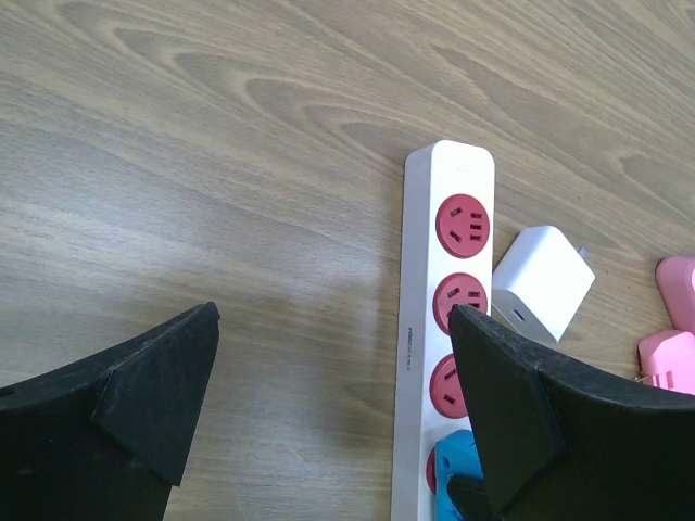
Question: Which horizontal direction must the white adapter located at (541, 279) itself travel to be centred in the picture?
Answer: left

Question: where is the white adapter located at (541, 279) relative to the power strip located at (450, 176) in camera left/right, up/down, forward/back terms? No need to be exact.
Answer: 6 centimeters to the right, 6 centimeters down, 3 centimeters forward

